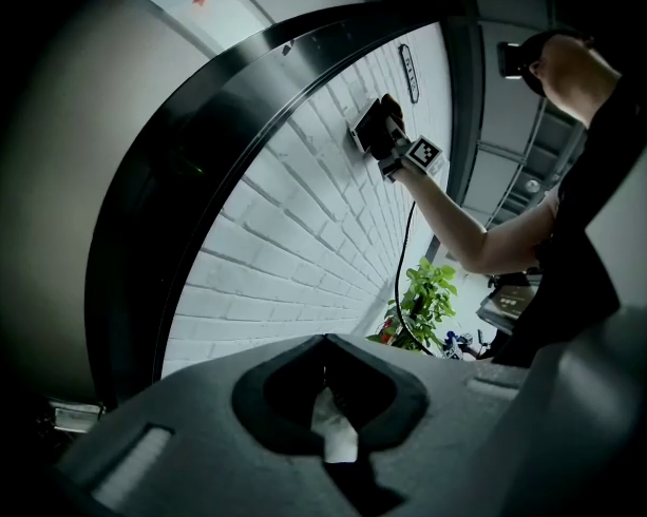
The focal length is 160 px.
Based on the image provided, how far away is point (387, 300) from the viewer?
1.652 meters

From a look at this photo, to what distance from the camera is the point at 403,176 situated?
0.355 meters

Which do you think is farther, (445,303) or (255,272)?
(445,303)

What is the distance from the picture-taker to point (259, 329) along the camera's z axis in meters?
0.381

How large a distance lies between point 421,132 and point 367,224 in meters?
0.665

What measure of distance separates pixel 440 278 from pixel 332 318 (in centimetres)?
120.7

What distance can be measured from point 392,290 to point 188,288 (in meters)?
1.704

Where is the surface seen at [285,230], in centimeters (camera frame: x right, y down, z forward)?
(-7.9, -5.8, 32.3)

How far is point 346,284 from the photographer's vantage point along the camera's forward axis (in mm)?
667

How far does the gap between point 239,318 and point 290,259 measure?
179mm

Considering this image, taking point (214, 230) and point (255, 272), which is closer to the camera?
point (214, 230)

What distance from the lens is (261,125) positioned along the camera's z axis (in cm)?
16.4

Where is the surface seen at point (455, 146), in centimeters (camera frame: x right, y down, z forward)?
(190.8, -165.2, 163.3)

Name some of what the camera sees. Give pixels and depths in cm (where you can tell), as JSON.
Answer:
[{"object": "potted plant", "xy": [425, 299], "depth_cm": 128.7}, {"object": "cloth", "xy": [389, 111]}]

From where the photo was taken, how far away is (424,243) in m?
2.376

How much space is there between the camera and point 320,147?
29.1cm

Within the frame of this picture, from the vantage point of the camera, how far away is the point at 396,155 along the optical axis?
0.336 meters

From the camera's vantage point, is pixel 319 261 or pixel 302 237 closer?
pixel 302 237
